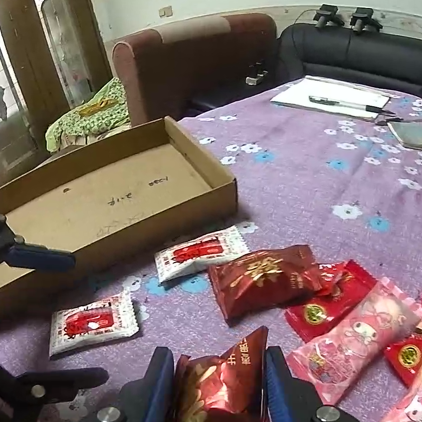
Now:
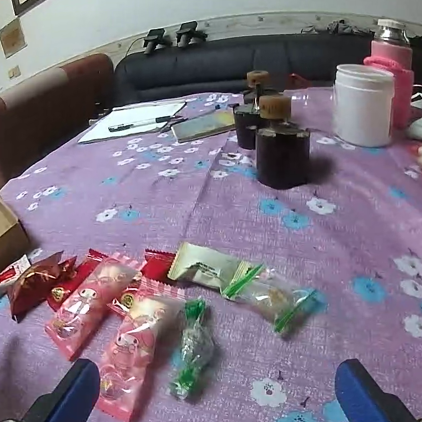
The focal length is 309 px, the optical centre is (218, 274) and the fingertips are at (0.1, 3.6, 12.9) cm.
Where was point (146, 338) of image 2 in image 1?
out of view
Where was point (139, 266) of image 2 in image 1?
[416, 309]
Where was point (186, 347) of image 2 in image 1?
out of view
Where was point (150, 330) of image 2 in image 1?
out of view
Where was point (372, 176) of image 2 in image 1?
out of view
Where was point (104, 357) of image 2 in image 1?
out of view
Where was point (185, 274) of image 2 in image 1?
out of view
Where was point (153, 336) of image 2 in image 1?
out of view
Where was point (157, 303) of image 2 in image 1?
out of view
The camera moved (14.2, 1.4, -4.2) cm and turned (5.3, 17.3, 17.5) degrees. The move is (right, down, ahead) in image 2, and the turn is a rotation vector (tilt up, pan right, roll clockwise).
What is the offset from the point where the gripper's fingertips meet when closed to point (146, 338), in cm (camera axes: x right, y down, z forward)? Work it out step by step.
Same point in image 1: out of view, so can't triangulate
Depth ~ 18.5 cm
Right of the camera ~ -4.4 cm
Down from the camera ~ 4.0 cm
Offset = (right, down, depth) - fingertips = (-4.4, 4.0, 18.5) - (0.1, 3.6, 12.9) = (-4.5, 0.4, 5.6) cm
Would closing now pinch that exact spot? no
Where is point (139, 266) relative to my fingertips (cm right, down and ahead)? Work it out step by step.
Same point in image 1: (416, 309)
Lens distortion: too large to triangulate
Depth ~ 24.5 cm
Right of the camera = (x - centre x) * depth / focal length = (139 - 218) * 24.5 / 309 = -6.3 cm
Down from the camera = (y - centre y) * depth / focal length = (266 - 274) * 24.5 / 309 = -0.6 cm
Offset = (right, down, depth) - fingertips = (-6.3, -0.6, 24.5) - (0.1, 3.6, 12.9) = (-6.4, -4.2, 11.6) cm
Would closing now pinch that exact spot? no
